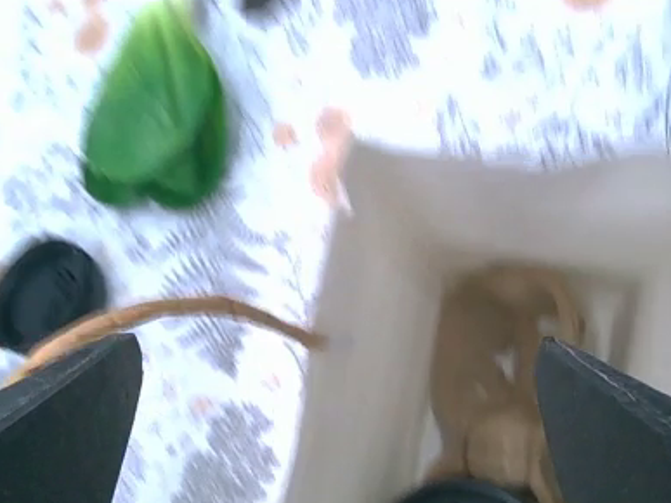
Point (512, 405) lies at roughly 41.1 centimetres from the camera.
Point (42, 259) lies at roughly 53.2 centimetres from the camera.
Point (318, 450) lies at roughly 22.3 centimetres from the camera.
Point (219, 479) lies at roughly 47.7 centimetres from the camera.
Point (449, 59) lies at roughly 49.8 centimetres from the camera.
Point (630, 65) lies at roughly 46.1 centimetres from the camera.
